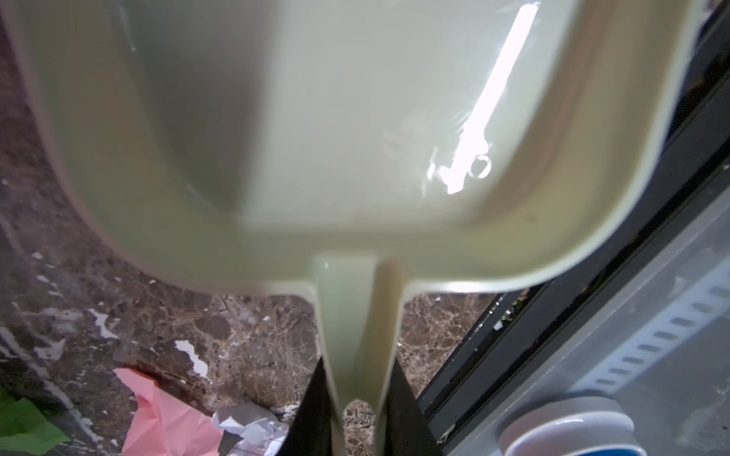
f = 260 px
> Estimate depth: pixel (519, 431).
18.3 cm.
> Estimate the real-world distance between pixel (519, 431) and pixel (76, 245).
26.5 cm.
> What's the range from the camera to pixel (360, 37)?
6.0 cm.
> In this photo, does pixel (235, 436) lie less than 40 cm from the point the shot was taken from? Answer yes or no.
Yes.
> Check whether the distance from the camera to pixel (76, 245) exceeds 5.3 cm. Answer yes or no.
Yes.
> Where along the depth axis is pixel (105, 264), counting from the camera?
10.6 cm.
